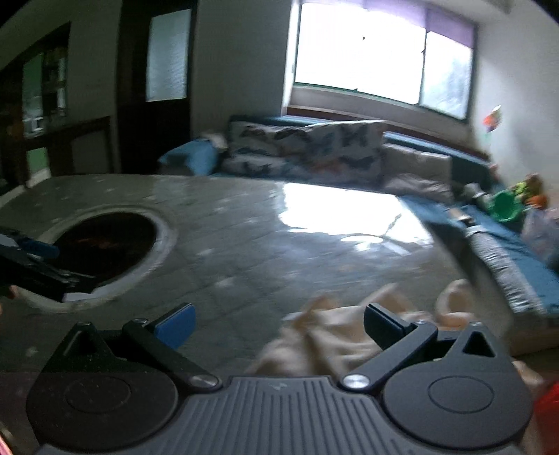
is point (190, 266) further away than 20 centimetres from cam Yep.
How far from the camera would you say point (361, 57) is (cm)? 201.1 centimetres.
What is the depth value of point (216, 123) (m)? 1.886 metres.
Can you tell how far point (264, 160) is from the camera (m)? 1.618 metres.
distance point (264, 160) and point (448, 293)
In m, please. 1.512 metres.
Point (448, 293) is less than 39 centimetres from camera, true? Yep.
